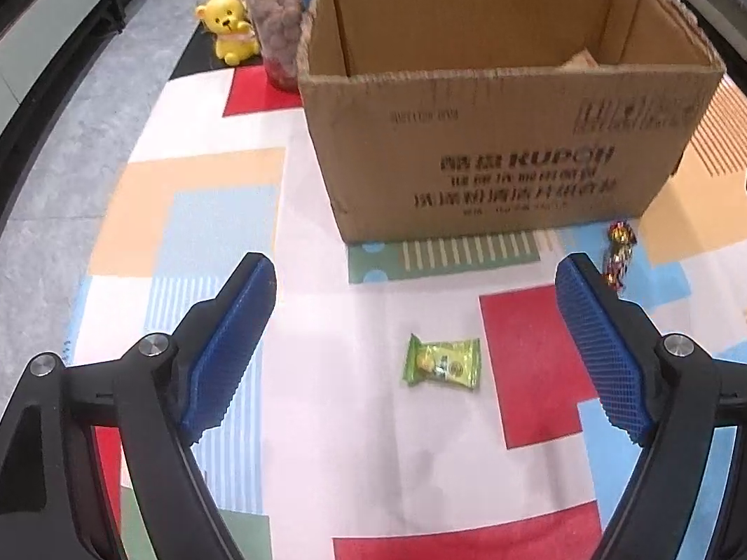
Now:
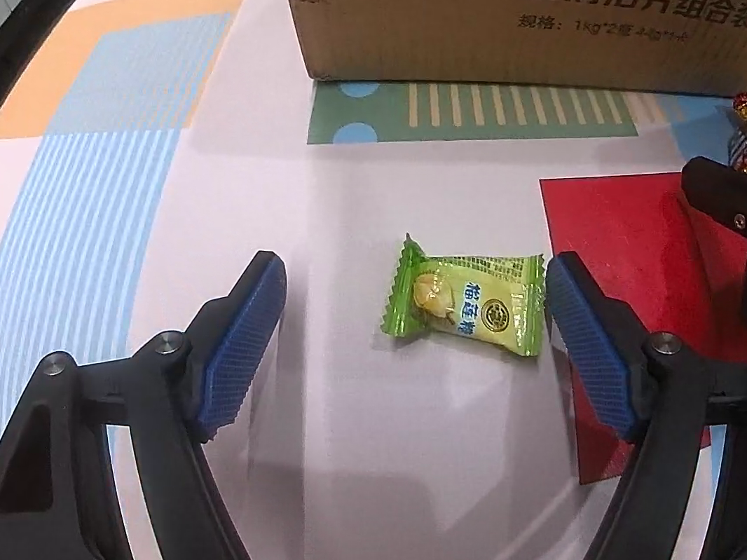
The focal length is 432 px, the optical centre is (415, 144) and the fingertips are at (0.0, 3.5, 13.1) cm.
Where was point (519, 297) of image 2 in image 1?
[468, 359]
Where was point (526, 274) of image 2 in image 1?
[471, 348]
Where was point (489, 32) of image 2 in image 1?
[446, 218]
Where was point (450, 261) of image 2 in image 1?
[433, 345]
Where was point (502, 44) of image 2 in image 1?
[455, 221]
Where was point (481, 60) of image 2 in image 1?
[444, 228]
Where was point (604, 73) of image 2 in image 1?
[520, 224]
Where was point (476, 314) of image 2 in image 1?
[446, 369]
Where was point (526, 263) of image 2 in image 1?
[471, 343]
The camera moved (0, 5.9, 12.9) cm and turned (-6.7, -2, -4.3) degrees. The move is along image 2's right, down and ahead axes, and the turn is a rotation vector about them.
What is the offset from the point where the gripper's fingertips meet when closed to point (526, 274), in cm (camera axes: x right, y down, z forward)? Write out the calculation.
Match in image 1: (471, 348)
Lens distortion: significant, but it mostly cancels in the depth
Corrected for the turn = (471, 348) rotated by (6.7, 2, 4.3) degrees = (470, 294)
Shift in x = 470 - 526 = -56 px
Pixels from centre = 470 - 415 = 55 px
Depth = (focal length × move right - pixels from centre × move ahead) / shift = (432 × 0 - 55 × 12.9) / (-56) = (0 - 709.5) / (-56) = -709.5 / (-56) = 12.7 cm
Right of the camera ≈ 3.5 cm
Down from the camera ≈ 4.1 cm
Offset = (right, down, depth) - fingertips = (3.5, 4.1, 12.7) - (0.0, 3.5, 13.1) = (3.5, 0.6, -0.4) cm
Would closing now pinch that exact spot? maybe
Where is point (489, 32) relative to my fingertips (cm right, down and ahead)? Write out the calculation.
Match in image 1: (446, 218)
Lens distortion: small
Corrected for the turn = (446, 218) rotated by (6.7, 2, 4.3) degrees = (457, 170)
Shift in y = 170 - 32 = 138 px
Pixels from centre = 170 - 144 = 26 px
Depth = (focal length × move down - pixels from centre × move ahead) / shift = (432 × 5.9 - 26 × 12.9) / 138 = (2548.8 - 335.4) / 138 = 2213.4 / 138 = 16.0 cm
Right of the camera ≈ 2.9 cm
Down from the camera ≈ -4.3 cm
Offset = (right, down, depth) - fingertips = (2.9, -4.3, 16.0) - (0.0, 3.5, 13.1) = (2.9, -7.8, 2.9) cm
Would closing now pinch that exact spot? no
